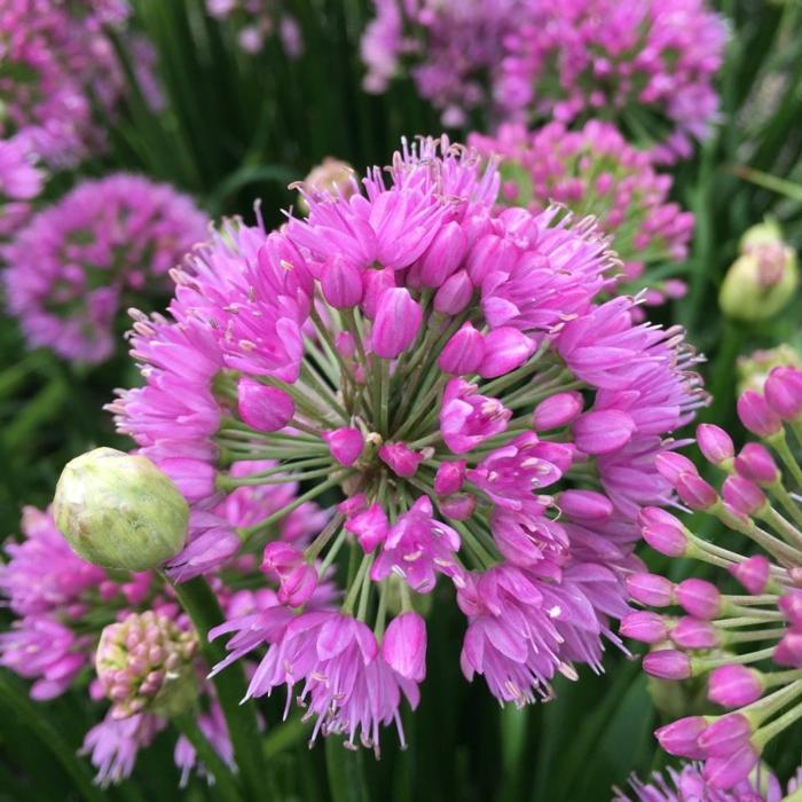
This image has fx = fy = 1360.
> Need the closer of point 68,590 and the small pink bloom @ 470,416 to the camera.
The small pink bloom @ 470,416
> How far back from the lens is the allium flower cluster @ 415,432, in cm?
12.5 cm
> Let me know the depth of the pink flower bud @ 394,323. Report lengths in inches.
4.6 in
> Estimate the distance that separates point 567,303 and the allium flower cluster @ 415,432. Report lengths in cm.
1.8 cm
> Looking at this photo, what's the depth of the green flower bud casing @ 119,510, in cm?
10.9 cm
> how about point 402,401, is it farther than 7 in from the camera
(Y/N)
N
